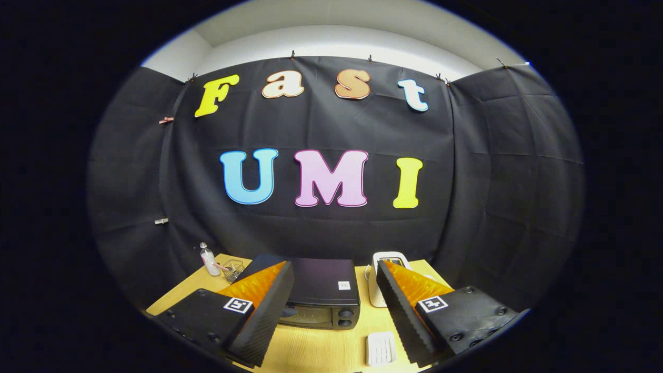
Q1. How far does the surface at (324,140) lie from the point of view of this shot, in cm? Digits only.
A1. 81.0

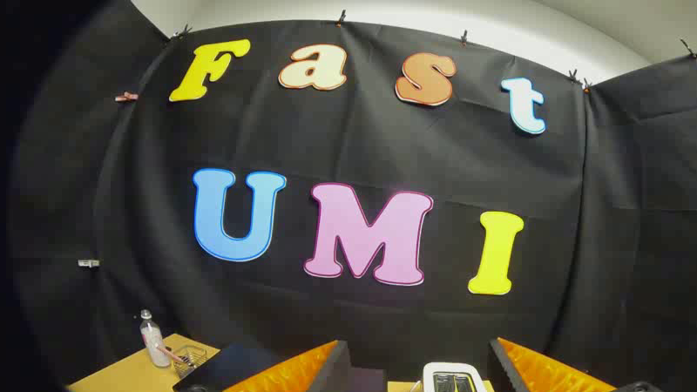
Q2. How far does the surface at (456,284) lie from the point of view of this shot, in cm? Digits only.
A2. 76.3

